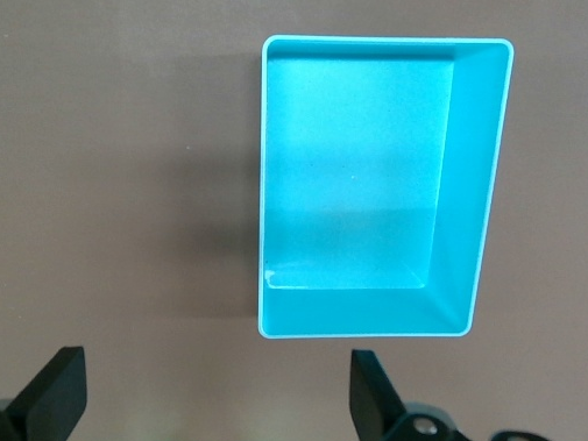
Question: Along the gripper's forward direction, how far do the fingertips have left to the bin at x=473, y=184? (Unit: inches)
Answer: 12.9

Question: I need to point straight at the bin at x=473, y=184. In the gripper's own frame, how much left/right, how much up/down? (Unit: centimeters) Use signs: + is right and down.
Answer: [25.5, -3.6]

